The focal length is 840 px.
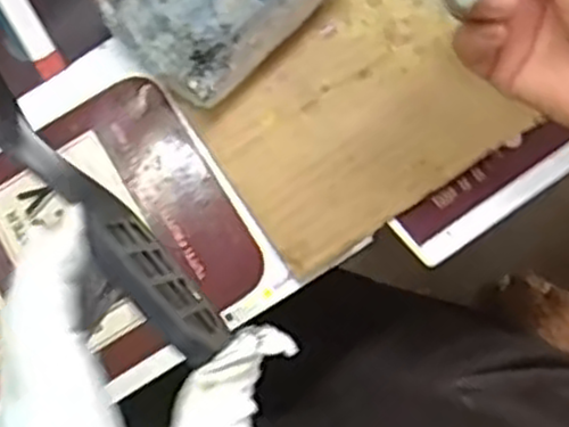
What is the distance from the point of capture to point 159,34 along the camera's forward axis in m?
0.413

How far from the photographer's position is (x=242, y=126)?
45.2 centimetres

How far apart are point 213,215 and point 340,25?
0.128 metres

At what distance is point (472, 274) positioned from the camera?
41.80 inches

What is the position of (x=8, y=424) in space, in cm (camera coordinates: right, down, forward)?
(-7.9, 6.0, 23.9)

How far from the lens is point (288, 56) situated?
0.458m

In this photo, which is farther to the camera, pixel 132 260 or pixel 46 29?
pixel 46 29

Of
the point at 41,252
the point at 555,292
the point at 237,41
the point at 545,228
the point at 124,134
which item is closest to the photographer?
the point at 41,252

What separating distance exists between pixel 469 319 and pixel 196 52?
310 millimetres

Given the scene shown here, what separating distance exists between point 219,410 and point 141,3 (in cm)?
22.7

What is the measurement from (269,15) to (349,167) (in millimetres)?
93

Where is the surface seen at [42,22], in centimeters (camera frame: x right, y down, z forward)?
(-14.0, -11.0, 46.5)

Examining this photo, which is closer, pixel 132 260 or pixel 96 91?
pixel 132 260

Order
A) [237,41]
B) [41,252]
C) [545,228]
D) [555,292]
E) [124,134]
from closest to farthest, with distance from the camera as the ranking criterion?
[41,252], [237,41], [124,134], [555,292], [545,228]

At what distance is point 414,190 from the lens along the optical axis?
45.0cm

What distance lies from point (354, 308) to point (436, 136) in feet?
0.650

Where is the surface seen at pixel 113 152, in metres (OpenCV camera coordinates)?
(-0.094, -0.034, 0.453)

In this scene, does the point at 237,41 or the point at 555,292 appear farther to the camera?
the point at 555,292

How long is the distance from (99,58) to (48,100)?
3.7 cm

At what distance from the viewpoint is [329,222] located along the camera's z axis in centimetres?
44.5

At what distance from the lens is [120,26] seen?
43.0 cm

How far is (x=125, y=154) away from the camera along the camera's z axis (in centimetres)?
45.4

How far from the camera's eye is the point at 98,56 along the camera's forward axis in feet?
1.505
